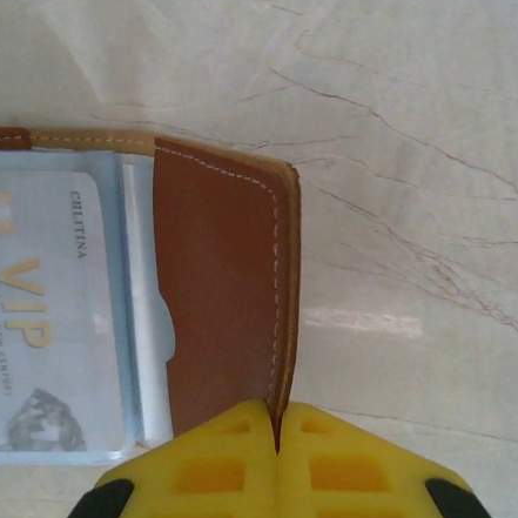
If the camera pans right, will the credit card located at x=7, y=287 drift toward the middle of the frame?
no
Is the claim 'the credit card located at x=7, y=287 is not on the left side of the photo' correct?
no
